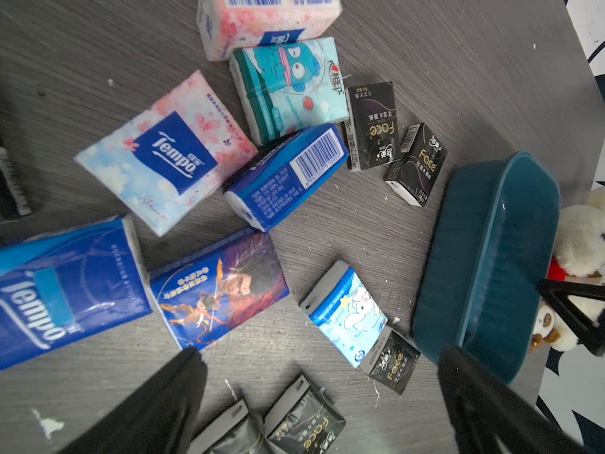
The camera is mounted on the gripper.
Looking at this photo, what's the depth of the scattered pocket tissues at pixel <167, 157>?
Roughly 0.14 m

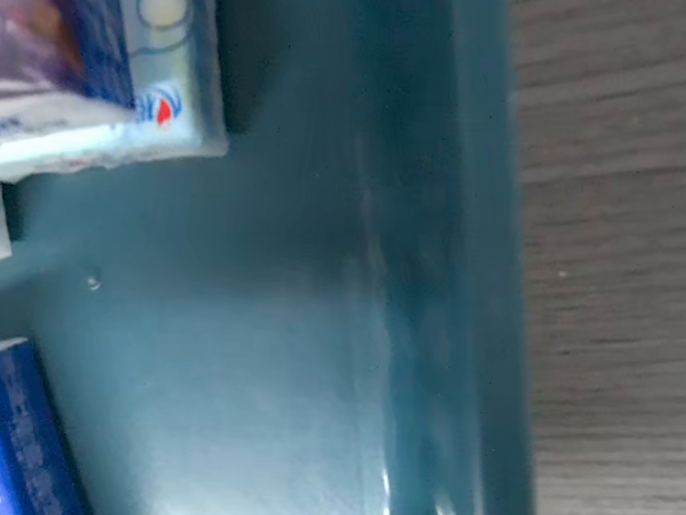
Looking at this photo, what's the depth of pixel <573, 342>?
Roughly 0.15 m

